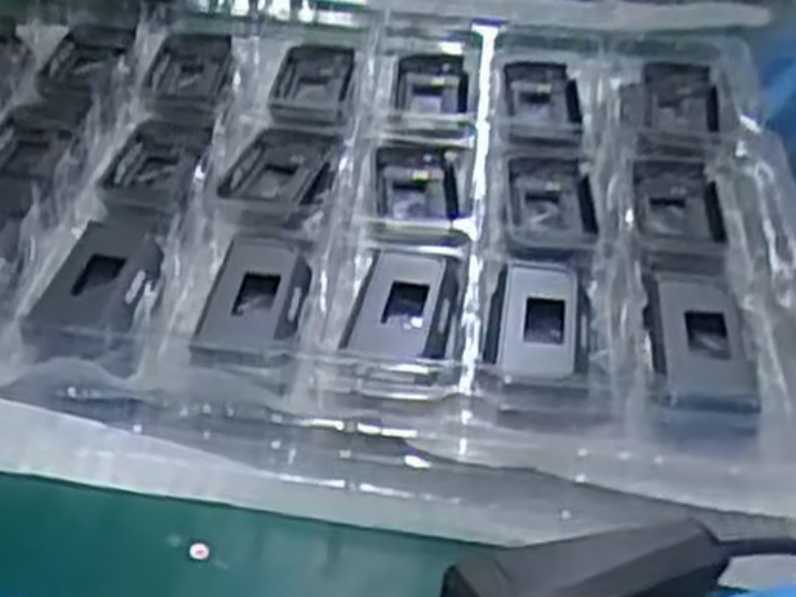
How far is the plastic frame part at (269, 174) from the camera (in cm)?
56.2
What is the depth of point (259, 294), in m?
0.468
